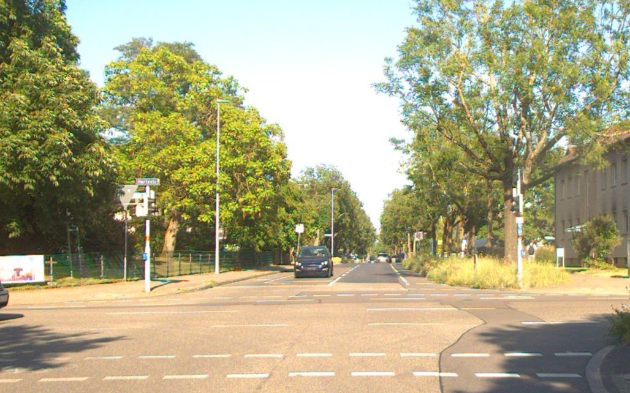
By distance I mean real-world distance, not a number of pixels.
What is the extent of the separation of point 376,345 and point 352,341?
0.73 metres

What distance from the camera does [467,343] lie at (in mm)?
14544

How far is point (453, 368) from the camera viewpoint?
11.7 m

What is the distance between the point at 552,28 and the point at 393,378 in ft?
82.3

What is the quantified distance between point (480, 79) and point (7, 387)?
1229 inches

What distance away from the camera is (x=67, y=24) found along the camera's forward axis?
141 ft

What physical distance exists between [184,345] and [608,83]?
24120mm

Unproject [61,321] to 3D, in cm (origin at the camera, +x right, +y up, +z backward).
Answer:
(-515, -245, -2075)

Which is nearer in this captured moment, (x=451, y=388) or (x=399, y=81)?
(x=451, y=388)

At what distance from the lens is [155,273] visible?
3957cm

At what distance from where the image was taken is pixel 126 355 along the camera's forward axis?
45.0 ft

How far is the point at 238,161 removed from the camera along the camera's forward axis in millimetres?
53745

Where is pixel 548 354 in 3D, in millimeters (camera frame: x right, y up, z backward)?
(3103, -2007, -12903)

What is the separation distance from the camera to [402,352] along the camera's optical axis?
13508 millimetres

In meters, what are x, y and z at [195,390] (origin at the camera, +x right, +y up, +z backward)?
(-1.21, -1.89, -10.21)

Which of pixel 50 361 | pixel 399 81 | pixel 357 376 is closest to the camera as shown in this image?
pixel 357 376

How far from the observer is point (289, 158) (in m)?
54.9

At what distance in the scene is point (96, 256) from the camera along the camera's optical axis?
4253 cm

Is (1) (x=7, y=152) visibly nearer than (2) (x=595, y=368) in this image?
No

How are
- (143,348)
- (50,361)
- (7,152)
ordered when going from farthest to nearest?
(7,152) > (143,348) > (50,361)

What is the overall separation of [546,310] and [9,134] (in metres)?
16.6

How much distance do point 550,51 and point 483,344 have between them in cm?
2169

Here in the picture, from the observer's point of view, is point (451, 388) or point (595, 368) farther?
point (595, 368)
